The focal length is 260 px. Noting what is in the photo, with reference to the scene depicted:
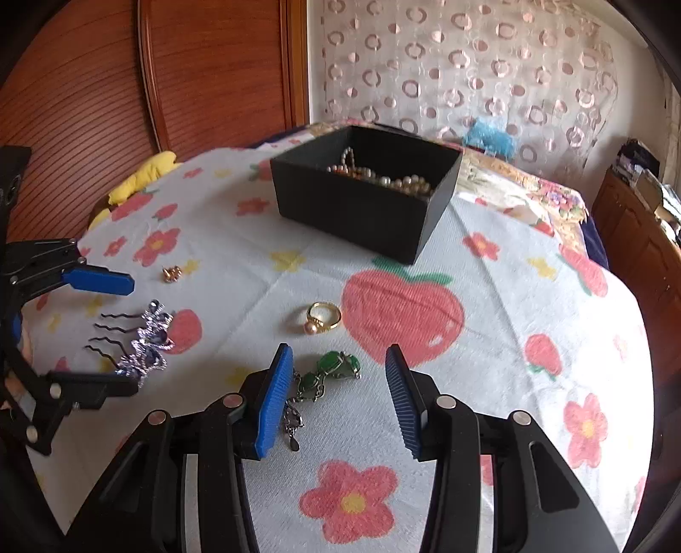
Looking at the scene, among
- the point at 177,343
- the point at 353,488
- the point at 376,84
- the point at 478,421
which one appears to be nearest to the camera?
the point at 478,421

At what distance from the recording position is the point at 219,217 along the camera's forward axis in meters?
0.231

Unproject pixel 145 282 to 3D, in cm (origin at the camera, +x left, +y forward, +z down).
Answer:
(16.2, 17.6, -0.3)

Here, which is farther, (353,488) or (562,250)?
(562,250)

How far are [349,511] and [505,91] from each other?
2.107 m

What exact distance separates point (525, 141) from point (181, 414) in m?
2.132

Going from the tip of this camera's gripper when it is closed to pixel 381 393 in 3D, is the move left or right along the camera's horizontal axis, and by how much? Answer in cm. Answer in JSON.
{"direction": "right", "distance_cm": 2.0}

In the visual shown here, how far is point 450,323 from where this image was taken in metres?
0.151

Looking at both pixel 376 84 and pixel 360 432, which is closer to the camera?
pixel 360 432

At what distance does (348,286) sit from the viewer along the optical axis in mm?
171

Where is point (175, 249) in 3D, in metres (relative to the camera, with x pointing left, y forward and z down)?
(0.148, 0.202, -0.034)

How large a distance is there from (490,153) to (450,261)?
1.737 m

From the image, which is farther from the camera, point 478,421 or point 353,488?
point 353,488

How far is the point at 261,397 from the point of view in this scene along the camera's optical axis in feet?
0.258

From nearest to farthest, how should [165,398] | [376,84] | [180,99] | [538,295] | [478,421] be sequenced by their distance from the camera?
[478,421] < [165,398] < [538,295] < [180,99] < [376,84]

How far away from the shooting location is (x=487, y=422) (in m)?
0.069

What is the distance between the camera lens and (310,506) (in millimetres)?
87

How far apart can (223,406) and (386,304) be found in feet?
0.376

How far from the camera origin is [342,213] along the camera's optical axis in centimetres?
18.2

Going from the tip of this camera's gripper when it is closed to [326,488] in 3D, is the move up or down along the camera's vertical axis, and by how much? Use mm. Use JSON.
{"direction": "down", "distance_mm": 55}

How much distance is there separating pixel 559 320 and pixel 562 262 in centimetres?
8.4

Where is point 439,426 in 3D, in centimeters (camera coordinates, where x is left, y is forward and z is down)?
(-3.1, 7.0, 4.4)

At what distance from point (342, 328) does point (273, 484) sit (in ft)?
0.310

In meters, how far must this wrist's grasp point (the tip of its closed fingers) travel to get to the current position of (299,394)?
0.029

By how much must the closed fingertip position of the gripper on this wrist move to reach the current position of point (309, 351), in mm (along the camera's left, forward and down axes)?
(18, 12, -1)

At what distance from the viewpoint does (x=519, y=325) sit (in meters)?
0.147

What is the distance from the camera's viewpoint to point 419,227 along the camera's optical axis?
0.155 metres
